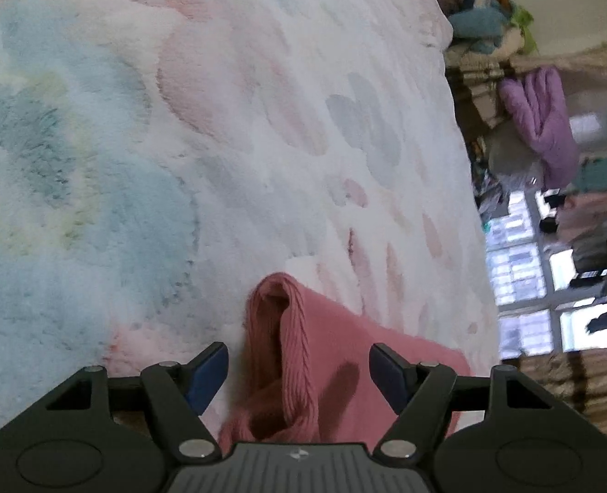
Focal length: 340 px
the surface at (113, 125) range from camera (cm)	12.0
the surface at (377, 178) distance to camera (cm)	35.7
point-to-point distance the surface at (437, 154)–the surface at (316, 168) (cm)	54.3
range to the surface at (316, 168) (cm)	24.2
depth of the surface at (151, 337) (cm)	11.4
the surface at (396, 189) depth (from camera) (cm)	42.0
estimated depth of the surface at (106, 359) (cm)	9.8
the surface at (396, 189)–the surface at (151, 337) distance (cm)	36.8
